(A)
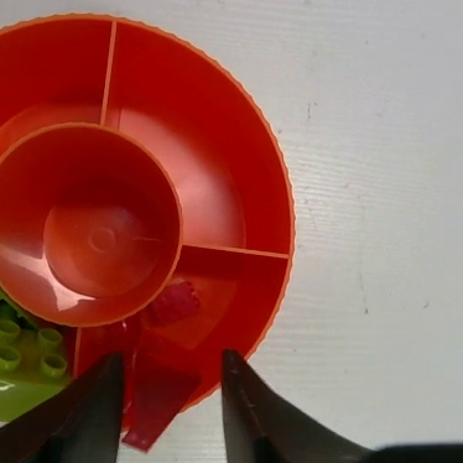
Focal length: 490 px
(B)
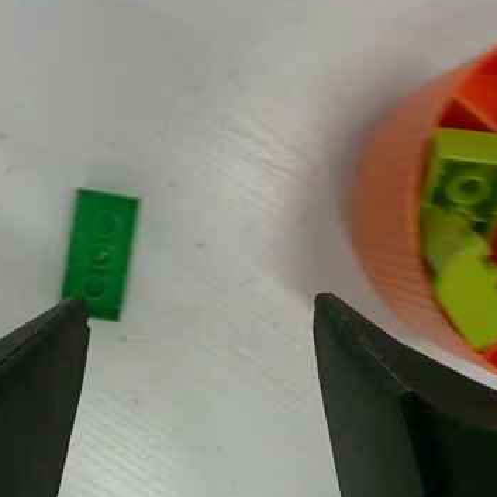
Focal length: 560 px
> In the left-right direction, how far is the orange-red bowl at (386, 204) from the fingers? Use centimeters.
7.5 to the right
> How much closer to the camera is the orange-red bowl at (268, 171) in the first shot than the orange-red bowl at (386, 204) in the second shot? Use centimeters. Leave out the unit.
4.4
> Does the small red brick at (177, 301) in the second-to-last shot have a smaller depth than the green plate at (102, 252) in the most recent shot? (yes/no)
Yes
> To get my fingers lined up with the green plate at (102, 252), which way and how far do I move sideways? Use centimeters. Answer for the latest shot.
5.3 to the left
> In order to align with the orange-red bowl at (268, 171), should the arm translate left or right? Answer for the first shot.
right
